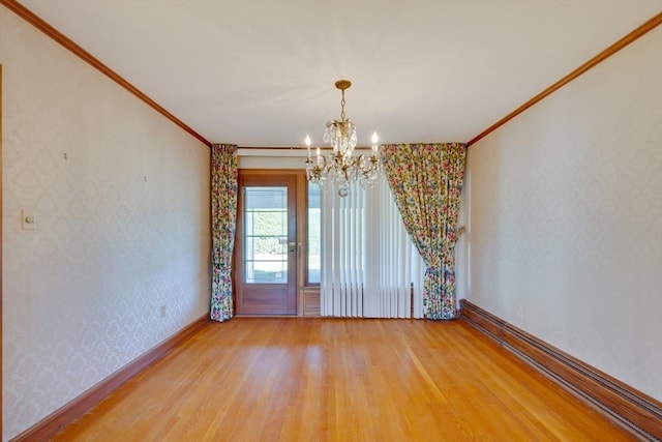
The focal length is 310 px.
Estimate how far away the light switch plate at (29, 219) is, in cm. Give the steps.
Opposite edges: (26, 210), (26, 230)
Real size ≈ 11.3 cm
Size in the image = 230 - 210 = 20 px
Distance from the camera = focal length × real size / size in the image = 310 × 11.3 / 20 = 175.2 cm
